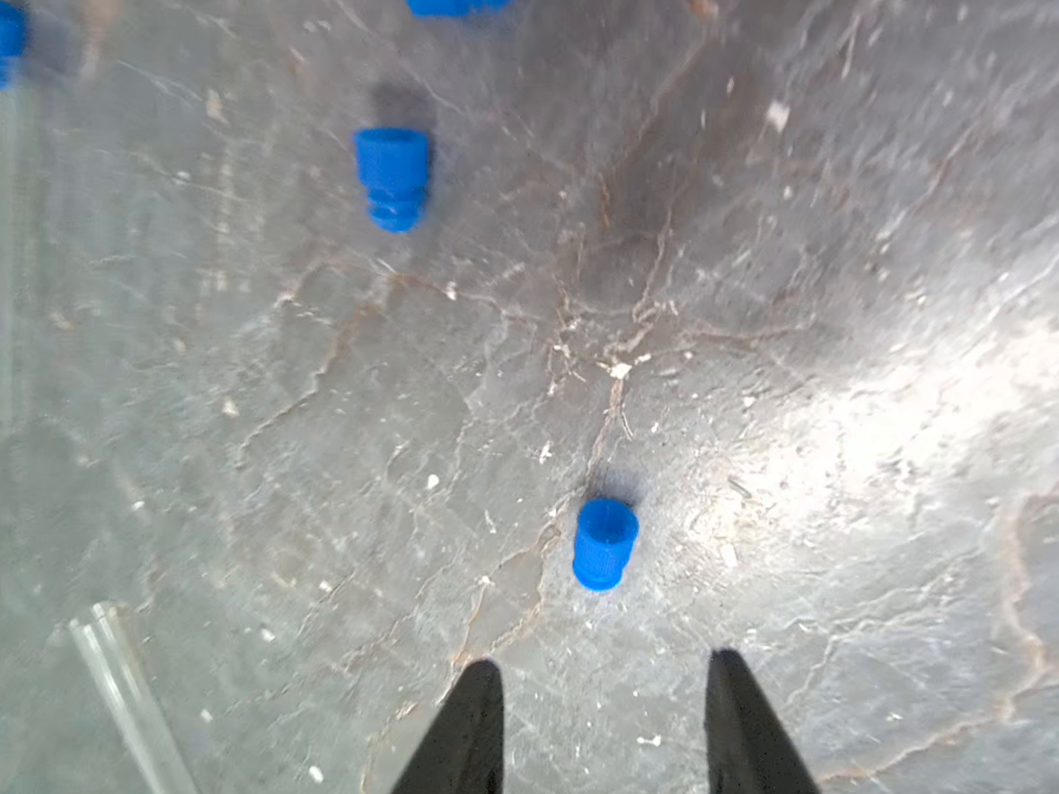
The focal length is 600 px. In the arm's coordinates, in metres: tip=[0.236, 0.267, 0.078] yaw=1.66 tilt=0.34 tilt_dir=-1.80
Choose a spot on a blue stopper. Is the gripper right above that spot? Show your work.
Blue stopper: at (604, 542)
Going straight down, the gripper lands at: (688, 481)
Offset right in the image ≈ -0.018 m
Offset up in the image ≈ -0.014 m
Image right, in the arm's axes = (cos(yaw), sin(yaw)) = (cos(1.66), sin(1.66)) = (-0.089, 0.996)
Image up, in the arm's axes = (-sin(yaw), cos(yaw)) = (-0.996, -0.089)
Move = offset right × image right + offset up × image up = -0.018 × (-0.089, 0.996) + (-0.014) × (-0.996, -0.089) = (0.016, -0.017) m
New position = tip + move = (0.236, 0.267) + (0.016, -0.017) = (0.252, 0.250) m
Length of the move = √(0.016² + (-0.017)²) = 0.023 m
Lined up (within 0.02 m)? 0.023 ≥ 0.02, so no
